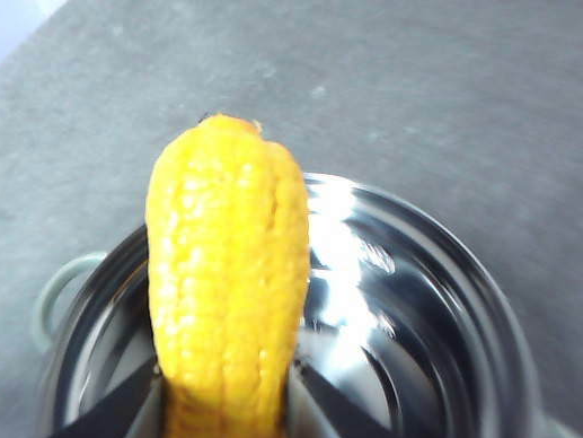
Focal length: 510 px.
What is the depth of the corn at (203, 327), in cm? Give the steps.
Physical size ≈ 3.3 cm
Edge pixels: (153, 328), (296, 327)
Size in the image = √((296 - 153)² + (328 - 327)²) = 143 px
Depth = focal length × physical size / size in the image = 510 × 3.3 / 143 = 11.8 cm
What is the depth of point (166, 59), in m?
0.585
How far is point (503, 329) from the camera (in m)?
0.234
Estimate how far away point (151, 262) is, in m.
0.115
